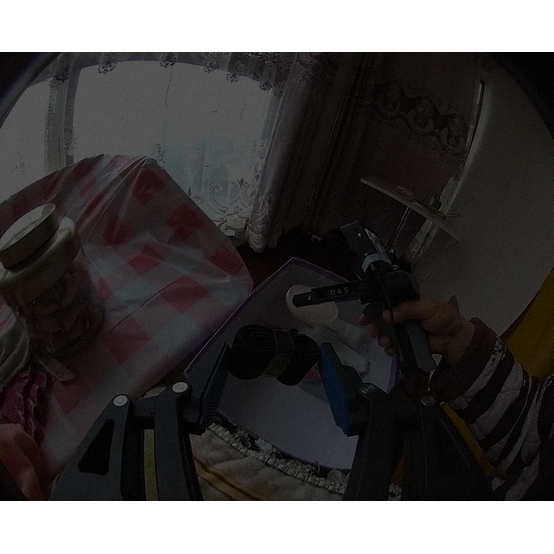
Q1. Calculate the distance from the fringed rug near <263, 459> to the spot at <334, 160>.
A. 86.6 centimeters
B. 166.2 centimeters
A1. B. 166.2 centimeters

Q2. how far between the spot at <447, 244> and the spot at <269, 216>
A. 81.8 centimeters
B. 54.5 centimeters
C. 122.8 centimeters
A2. C. 122.8 centimeters

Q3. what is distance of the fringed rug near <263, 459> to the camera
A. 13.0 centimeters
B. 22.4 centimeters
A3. A. 13.0 centimeters

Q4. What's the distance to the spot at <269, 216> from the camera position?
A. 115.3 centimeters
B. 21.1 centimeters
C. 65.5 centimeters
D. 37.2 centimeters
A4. A. 115.3 centimeters

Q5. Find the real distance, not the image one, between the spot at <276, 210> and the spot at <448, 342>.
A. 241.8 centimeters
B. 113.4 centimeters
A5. B. 113.4 centimeters

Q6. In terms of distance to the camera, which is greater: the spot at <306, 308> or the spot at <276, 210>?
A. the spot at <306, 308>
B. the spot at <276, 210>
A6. B. the spot at <276, 210>

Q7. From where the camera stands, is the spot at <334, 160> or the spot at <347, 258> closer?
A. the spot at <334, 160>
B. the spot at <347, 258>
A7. A. the spot at <334, 160>

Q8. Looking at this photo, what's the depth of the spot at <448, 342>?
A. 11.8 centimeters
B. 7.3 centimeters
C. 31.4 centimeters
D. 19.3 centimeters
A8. D. 19.3 centimeters

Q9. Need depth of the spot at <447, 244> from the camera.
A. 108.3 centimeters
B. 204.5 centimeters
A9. A. 108.3 centimeters

